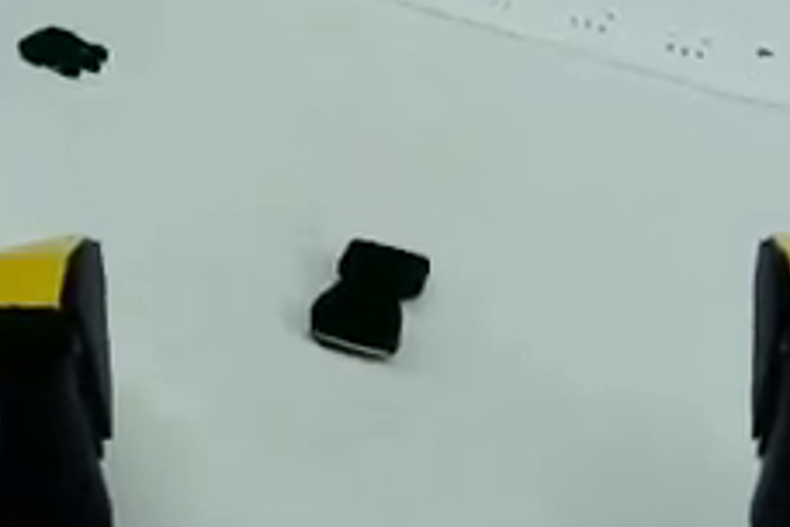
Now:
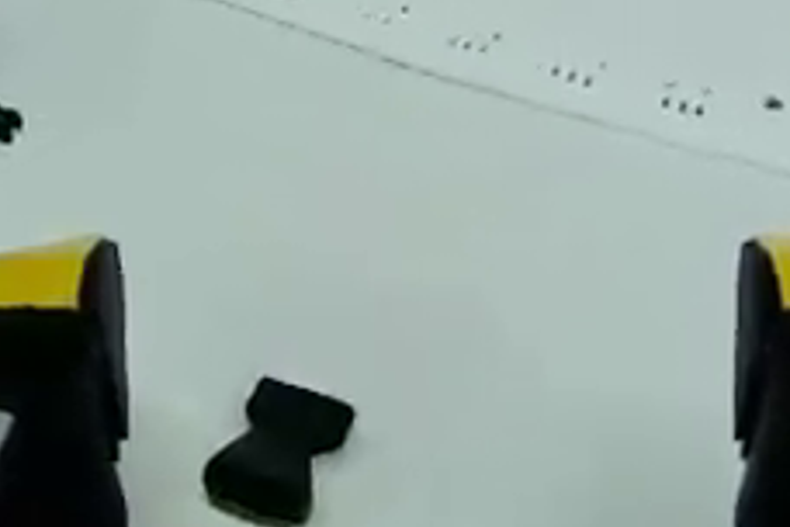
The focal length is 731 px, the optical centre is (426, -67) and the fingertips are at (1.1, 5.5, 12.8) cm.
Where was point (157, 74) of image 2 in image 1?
[216, 19]
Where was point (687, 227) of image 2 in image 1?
[688, 169]
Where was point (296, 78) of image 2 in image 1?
[331, 26]
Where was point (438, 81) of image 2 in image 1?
[465, 26]
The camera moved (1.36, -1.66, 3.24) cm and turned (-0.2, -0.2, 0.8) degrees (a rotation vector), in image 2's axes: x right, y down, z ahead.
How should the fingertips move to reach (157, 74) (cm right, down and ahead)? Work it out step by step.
Match in image 1: (216, 19)
Lens distortion: too large to triangulate
Depth ≈ 23.9 cm
Right of the camera ≈ -9.3 cm
Down from the camera ≈ 4.9 cm
Offset = (right, down, depth) − fingertips = (-9.3, 4.9, 23.9) − (1.1, 5.5, 12.8) = (-10.4, -0.6, 11.1) cm
Would closing now pinch that exact spot? no
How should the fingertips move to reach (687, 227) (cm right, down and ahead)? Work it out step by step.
Match in image 1: (688, 169)
Lens distortion: too large to triangulate
Depth ≈ 18.3 cm
Right of the camera ≈ 7.3 cm
Down from the camera ≈ 8.2 cm
Offset = (right, down, depth) − fingertips = (7.3, 8.2, 18.3) − (1.1, 5.5, 12.8) = (6.2, 2.7, 5.5) cm
Would closing now pinch that exact spot? no
